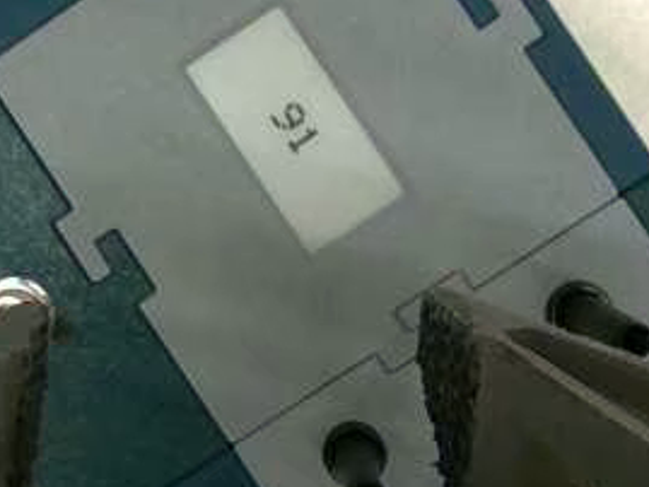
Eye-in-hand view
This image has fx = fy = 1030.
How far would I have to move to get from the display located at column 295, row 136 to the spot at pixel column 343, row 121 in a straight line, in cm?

1.1

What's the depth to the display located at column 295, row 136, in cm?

22.2

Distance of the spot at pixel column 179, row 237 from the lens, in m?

0.222

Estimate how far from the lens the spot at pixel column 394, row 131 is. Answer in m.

0.223

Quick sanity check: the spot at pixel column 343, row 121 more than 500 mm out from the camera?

no

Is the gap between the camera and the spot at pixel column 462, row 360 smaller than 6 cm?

no

